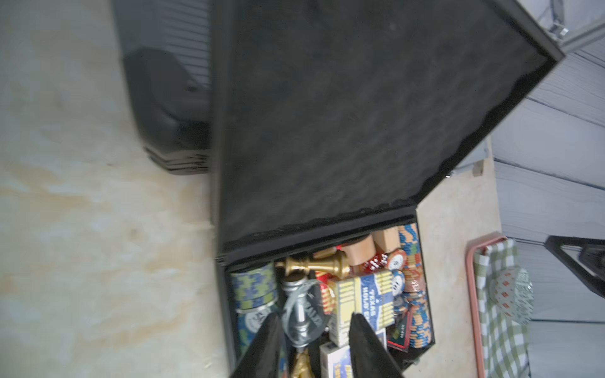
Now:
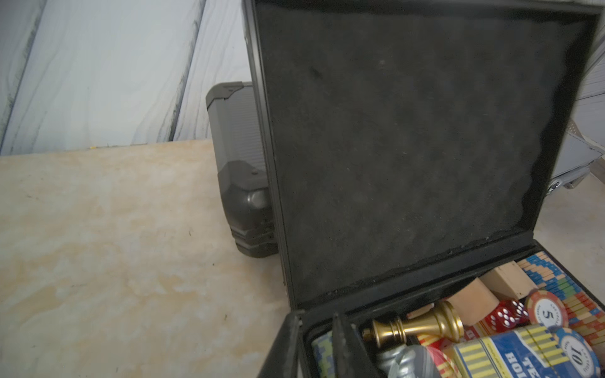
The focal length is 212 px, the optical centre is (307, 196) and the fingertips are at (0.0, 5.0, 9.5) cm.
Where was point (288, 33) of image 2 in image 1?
out of view
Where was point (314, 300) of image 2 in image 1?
[240, 240]
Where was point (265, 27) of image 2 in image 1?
out of view
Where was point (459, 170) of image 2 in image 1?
[399, 153]
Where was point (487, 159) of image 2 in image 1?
[422, 149]
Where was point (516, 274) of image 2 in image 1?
[393, 235]
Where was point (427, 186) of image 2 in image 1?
[369, 162]
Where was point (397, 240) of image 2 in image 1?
[328, 198]
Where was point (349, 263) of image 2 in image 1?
[281, 211]
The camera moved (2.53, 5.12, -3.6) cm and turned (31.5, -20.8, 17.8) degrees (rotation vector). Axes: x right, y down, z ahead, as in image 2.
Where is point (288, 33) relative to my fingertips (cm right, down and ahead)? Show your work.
Match in image 1: out of view, so can't triangulate
Depth ≈ 11.5 cm
Right of the camera ≈ -1.1 cm
Down from the camera ≈ -8.3 cm
From the fingertips = (right, down, depth) - fingertips = (-1.1, -8.3, 11.5) - (0.0, 5.0, 9.5) = (-1.1, -13.3, 2.0) cm
Between the fingers? no
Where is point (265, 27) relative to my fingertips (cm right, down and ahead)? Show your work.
Match in image 1: out of view, so can't triangulate
Depth ≈ 11.1 cm
Right of the camera ≈ -2.2 cm
Down from the camera ≈ -8.3 cm
From the fingertips = (right, down, depth) - fingertips = (-2.2, -8.3, 11.1) - (0.0, 5.0, 9.5) = (-2.2, -13.3, 1.6) cm
Between the fingers? no
